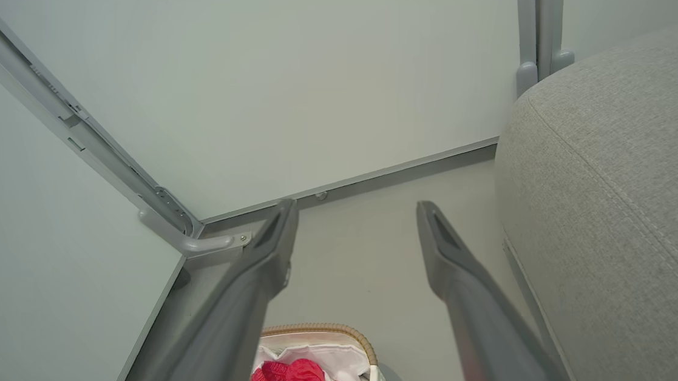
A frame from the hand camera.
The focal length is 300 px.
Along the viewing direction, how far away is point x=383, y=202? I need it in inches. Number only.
31.3

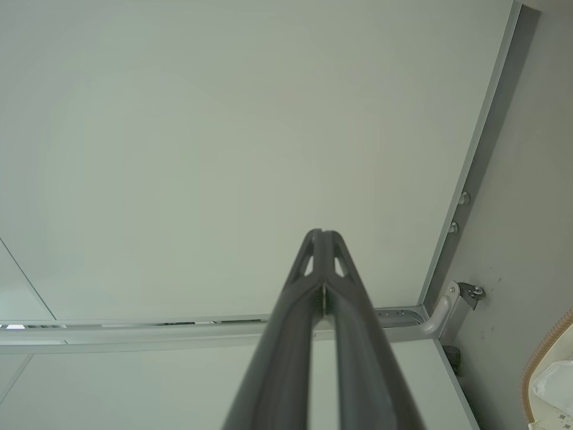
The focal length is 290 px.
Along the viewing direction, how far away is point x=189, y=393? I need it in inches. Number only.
28.7

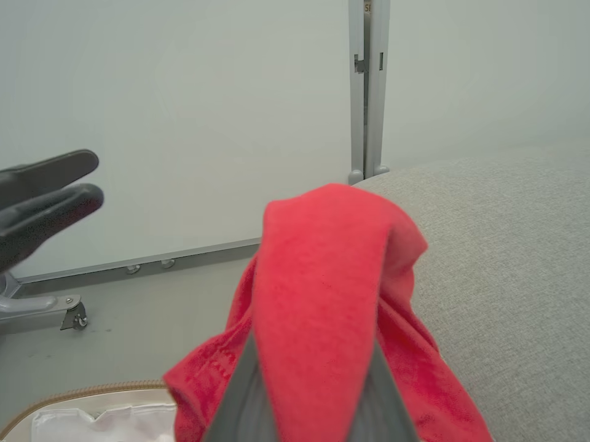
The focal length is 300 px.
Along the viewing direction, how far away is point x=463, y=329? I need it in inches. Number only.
9.7

